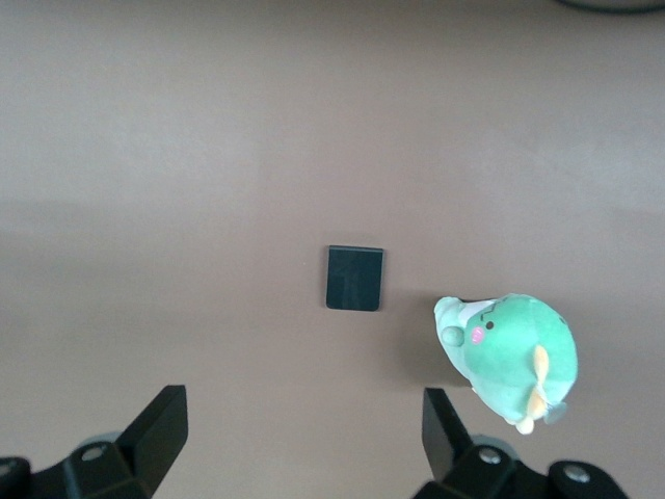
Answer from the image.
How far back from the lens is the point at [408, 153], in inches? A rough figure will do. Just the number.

21

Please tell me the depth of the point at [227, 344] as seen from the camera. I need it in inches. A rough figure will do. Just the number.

22

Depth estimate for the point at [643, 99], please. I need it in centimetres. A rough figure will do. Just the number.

50

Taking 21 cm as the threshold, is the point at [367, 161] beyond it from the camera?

yes

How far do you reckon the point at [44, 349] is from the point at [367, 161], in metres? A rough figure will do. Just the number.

0.53

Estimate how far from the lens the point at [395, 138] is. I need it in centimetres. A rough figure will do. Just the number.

52

